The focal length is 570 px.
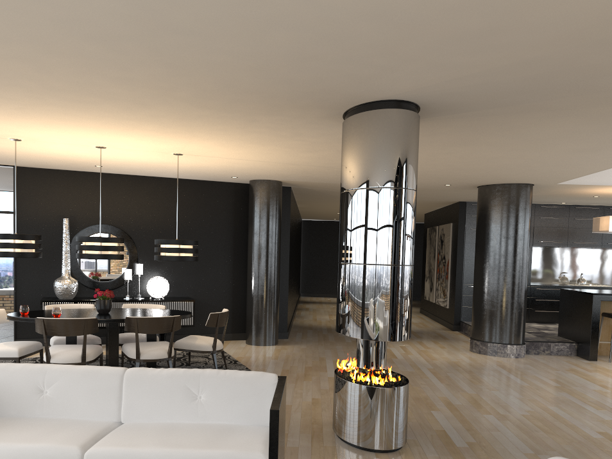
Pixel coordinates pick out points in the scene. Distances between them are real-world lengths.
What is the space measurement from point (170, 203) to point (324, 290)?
11.4 m

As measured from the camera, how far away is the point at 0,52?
11.9ft

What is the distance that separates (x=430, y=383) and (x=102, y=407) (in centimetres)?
449

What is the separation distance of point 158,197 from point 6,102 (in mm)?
4578

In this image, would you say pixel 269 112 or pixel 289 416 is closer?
pixel 269 112

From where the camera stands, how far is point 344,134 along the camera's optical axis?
4.81m

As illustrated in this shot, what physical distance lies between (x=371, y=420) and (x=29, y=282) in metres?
6.44

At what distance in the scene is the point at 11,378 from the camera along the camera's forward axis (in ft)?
11.3

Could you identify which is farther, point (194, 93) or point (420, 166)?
point (420, 166)

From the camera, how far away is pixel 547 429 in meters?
5.06

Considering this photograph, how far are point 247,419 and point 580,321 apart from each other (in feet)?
24.6

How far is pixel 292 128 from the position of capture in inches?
216

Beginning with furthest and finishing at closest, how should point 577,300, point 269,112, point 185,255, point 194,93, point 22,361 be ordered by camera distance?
1. point 577,300
2. point 22,361
3. point 185,255
4. point 269,112
5. point 194,93

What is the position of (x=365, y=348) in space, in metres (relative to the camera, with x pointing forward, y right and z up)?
(4.65, 0.49, -0.99)

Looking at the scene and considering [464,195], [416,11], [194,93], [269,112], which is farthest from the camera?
[464,195]

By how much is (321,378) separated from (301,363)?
997 millimetres

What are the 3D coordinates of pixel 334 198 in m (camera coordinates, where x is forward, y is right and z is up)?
(12.08, 0.60, 0.65)

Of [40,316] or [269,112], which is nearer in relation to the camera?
[269,112]

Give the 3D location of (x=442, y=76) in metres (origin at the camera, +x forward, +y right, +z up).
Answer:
(3.83, 0.89, 0.99)

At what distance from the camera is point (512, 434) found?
490cm

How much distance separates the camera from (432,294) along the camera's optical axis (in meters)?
14.0

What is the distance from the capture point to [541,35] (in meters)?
3.10

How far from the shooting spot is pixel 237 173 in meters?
8.68
